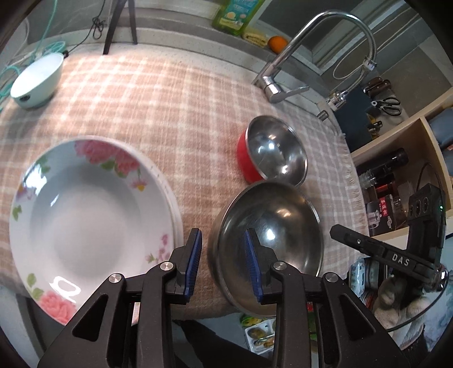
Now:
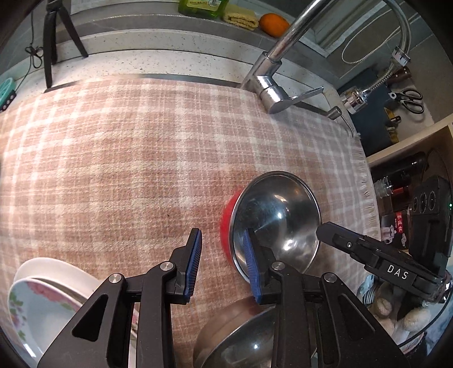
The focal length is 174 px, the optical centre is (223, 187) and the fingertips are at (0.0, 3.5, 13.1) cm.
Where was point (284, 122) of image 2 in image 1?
[280, 110]
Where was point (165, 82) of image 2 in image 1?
[202, 70]
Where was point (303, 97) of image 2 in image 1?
[295, 92]
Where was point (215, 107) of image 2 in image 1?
[234, 91]
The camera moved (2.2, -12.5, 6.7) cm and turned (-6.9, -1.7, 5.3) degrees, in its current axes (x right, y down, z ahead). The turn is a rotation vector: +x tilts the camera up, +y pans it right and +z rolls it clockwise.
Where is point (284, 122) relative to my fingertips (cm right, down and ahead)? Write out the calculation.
In image 1: (280, 110)
Lens distortion: too large to triangulate
Estimated depth ≈ 26.8 cm
Right of the camera ≈ 10.3 cm
Down from the camera ≈ -11.0 cm
Offset = (right, down, depth) − fingertips = (10.3, -11.0, 26.8) − (0.0, 3.5, 13.1) = (10.3, -14.5, 13.7) cm
If I closed now, would that point be between the fingertips? no
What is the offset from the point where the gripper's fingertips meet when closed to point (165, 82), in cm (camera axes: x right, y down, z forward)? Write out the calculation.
In image 1: (202, 70)
Lens distortion: too large to triangulate
Estimated depth ≈ 20.4 cm
Right of the camera ≈ -8.2 cm
Down from the camera ≈ -15.0 cm
Offset = (right, down, depth) − fingertips = (-8.2, -15.0, 20.4) − (0.0, 3.5, 13.1) = (-8.2, -18.5, 7.3) cm
If I closed now, would that point be between the fingertips? no
